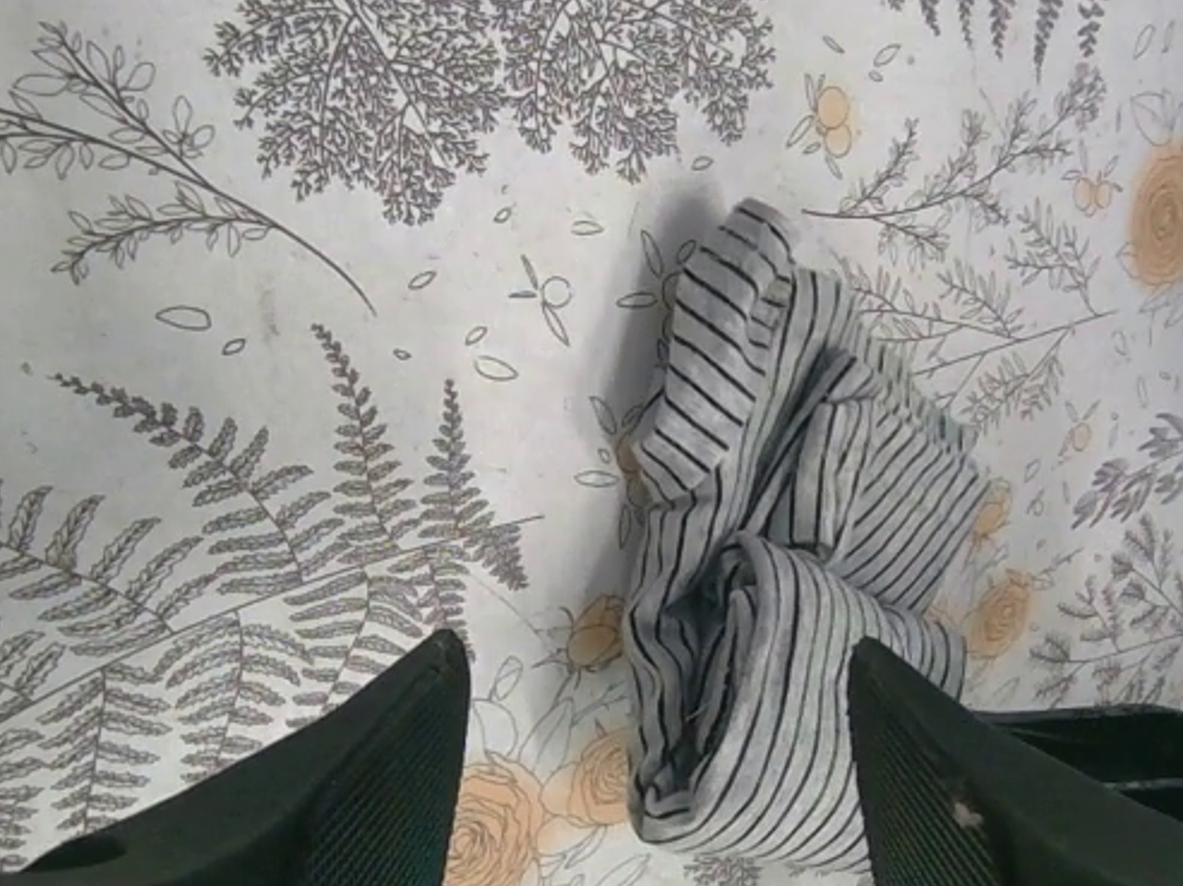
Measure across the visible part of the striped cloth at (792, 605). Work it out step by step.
Physical size ~ 13.1 cm
Endpoints: (765, 857), (829, 277)
Apparent size = sqrt((829 - 765)**2 + (857 - 277)**2) = 584 px
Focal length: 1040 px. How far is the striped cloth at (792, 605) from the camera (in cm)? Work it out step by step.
Depth = focal length * physical size / apparent size = 1040 * 13.1 / 584 = 23.3 cm
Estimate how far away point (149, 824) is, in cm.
8.2
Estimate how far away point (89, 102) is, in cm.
16.1
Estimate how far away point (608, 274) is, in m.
0.222
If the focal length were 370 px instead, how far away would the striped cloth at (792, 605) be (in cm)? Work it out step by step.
Depth = focal length * physical size / apparent size = 370 * 13.1 / 584 = 8.3 cm
